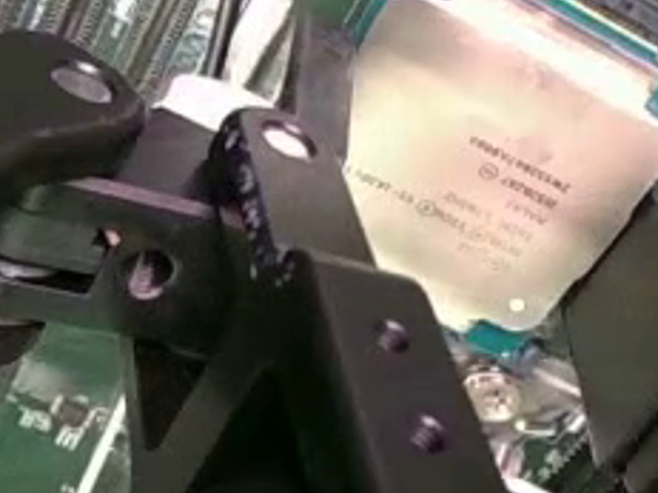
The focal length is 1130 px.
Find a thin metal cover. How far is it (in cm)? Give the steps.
Position in the image: (508, 143)
Edge pixels: (359, 52), (609, 242)
Apparent size = √((609 − 359)² + (242 − 52)²) = 314 px
Physical size ≈ 4.3 cm
Distance = focal length × physical size ÷ apparent size = 1130 × 4.3 ÷ 314 = 15.5 cm
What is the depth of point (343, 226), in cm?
10.2
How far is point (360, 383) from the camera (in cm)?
7.9
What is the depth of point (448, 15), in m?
0.136
